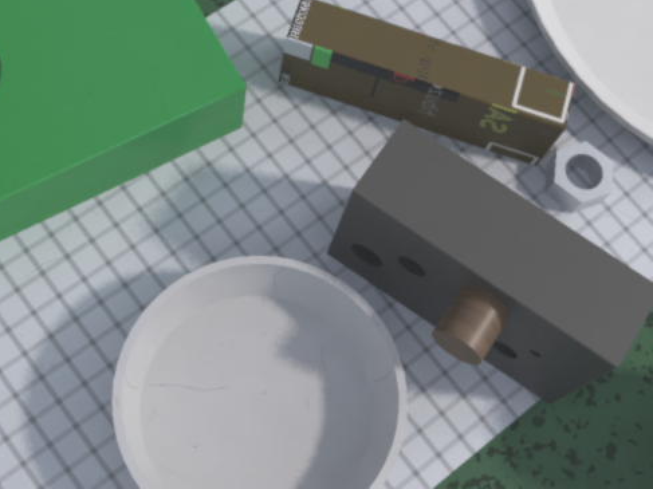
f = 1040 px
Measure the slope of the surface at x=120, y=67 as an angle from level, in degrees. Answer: 0 deg.
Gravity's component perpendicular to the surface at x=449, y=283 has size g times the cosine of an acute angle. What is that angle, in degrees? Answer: 90 deg.
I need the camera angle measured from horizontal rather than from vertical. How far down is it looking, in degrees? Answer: 70 deg.
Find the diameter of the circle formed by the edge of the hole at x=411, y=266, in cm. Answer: 1.2 cm.
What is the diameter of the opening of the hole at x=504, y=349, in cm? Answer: 1.1 cm.
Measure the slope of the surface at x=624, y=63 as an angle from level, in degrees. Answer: 0 deg.
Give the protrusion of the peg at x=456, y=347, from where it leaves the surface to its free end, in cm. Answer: 2.1 cm.
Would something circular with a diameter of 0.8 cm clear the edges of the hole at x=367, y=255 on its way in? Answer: Yes.
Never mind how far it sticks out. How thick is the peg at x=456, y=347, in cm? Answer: 2.1 cm.
